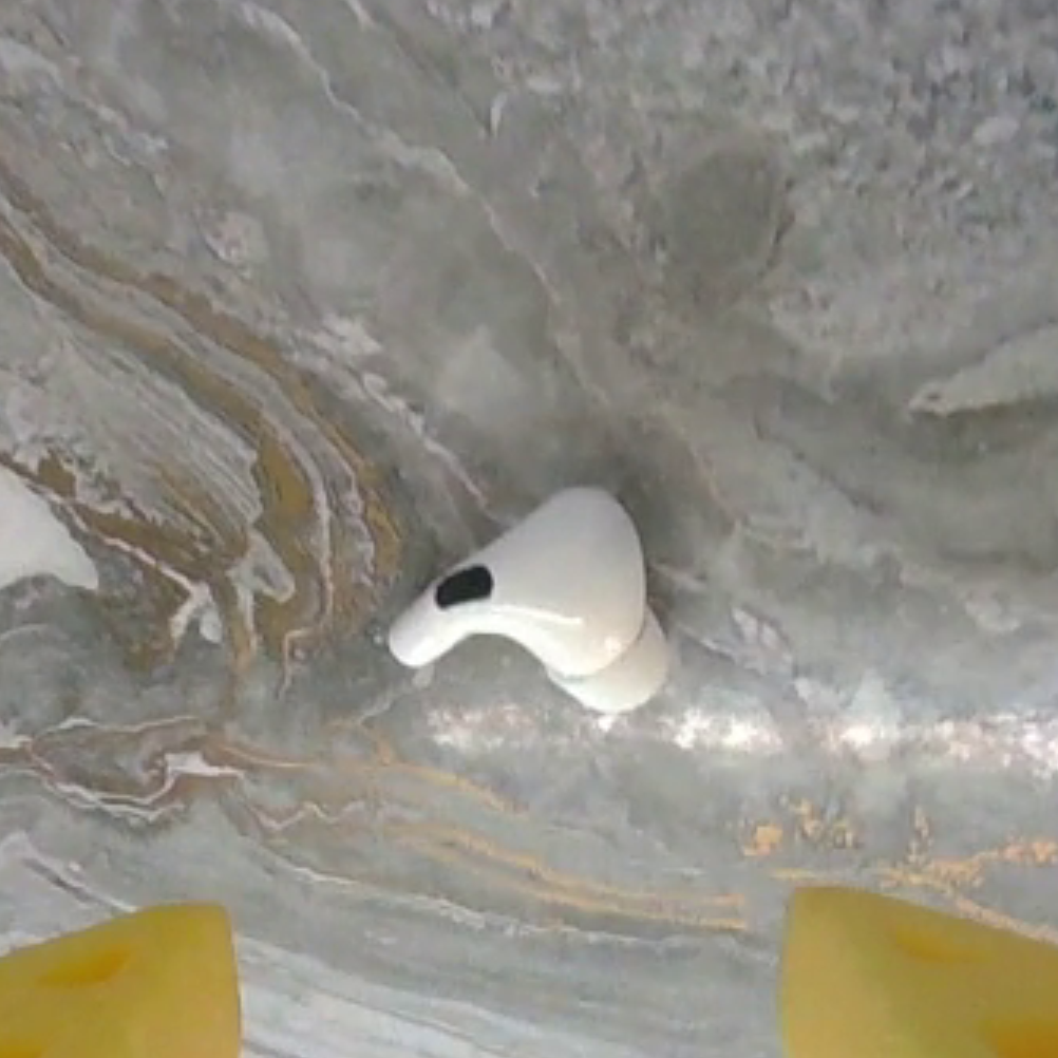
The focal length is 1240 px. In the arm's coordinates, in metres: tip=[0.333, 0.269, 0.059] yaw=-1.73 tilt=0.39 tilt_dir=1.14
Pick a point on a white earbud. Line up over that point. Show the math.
White earbud: pixel (559, 584)
Spot straight below the gripper: (653, 703)
Gap right in the picture ≈ -0.006 m
Gap up in the picture ≈ 0.017 m
Picture right, in the arm's axes = (cos(yaw), sin(yaw)) = (cos(-1.73), sin(-1.73)) = (-0.159, -0.987)
Picture up, in the arm's axes = (-sin(yaw), cos(yaw)) = (0.987, -0.159)
Move = gap right * picture right + gap up * picture up = -0.006 * (-0.159, -0.987) + 0.017 * (0.987, -0.159) = (0.018, 0.003) m
Goal = tip + move = (0.333, 0.269) + (0.018, 0.003) = (0.351, 0.272) m
Length of the move = sqrt(0.018^2 + 0.003^2) = 0.018 m
Already lined up (within 0.02 m)? 0.018 < 0.02, so yes
